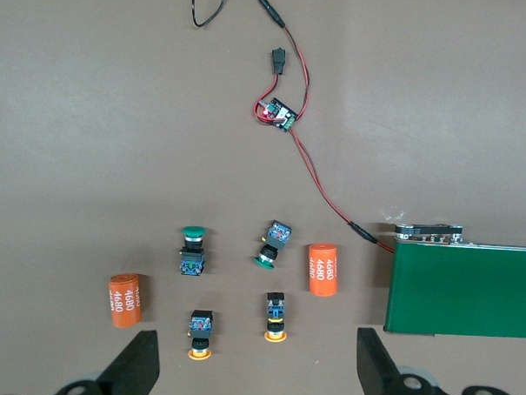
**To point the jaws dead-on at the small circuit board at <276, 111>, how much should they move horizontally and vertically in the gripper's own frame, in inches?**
right: 0.1 inches and up: 7.3 inches

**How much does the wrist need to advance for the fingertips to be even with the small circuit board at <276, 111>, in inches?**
15.7 inches

